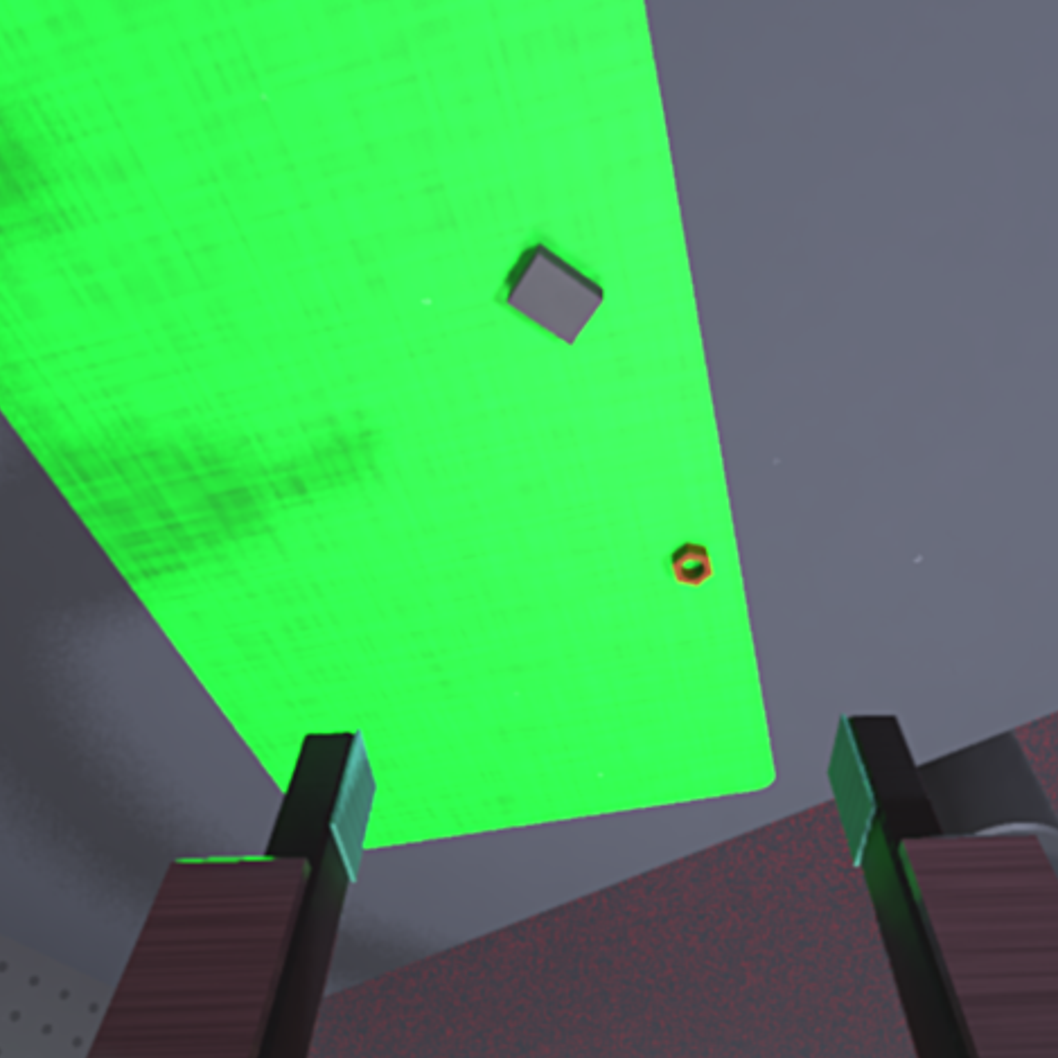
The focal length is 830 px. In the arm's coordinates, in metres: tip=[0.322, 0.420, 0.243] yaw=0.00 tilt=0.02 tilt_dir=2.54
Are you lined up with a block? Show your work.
Block: at (556, 294)
Going straight down, the gripper lands at: (598, 275)
Gap right in the picture ≈ -0.017 m
Gap up in the picture ≈ -0.003 m
Picture right, in the arm's axes = (cos(yaw), sin(yaw)) = (cos(0.00), sin(0.00)) = (1.000, 0.000)
Picture up, in the arm's axes = (-sin(yaw), cos(yaw)) = (0.000, 1.000)
Move = gap right · picture right + gap up · picture up = -0.017 · (1.000, 0.000) + (-0.003) · (0.000, 1.000) = (-0.017, -0.003) m
Goal = tip + move = (0.322, 0.420) + (-0.017, -0.003) = (0.305, 0.417) m
Length of the move = √((-0.017)² + (-0.003)²) = 0.017 m
Lined up (within 0.02 m)? 0.017 < 0.02, so yes
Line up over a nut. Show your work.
Nut: at (686, 556)
Going straight down, the gripper lands at: (598, 275)
Gap right in the picture ≈ 0.042 m
Gap up in the picture ≈ -0.137 m
Picture right, in the arm's axes = (cos(yaw), sin(yaw)) = (cos(0.00), sin(0.00)) = (1.000, 0.000)
Picture up, in the arm's axes = (-sin(yaw), cos(yaw)) = (0.000, 1.000)
Move = gap right · picture right + gap up · picture up = 0.042 · (1.000, 0.000) + (-0.137) · (0.000, 1.000) = (0.042, -0.137) m
Goal = tip + move = (0.322, 0.420) + (0.042, -0.137) = (0.364, 0.283) m
Length of the move = √(0.042² + (-0.137)²) = 0.143 m
Already lined up (within 0.02 m)? 0.143 ≥ 0.02, so no
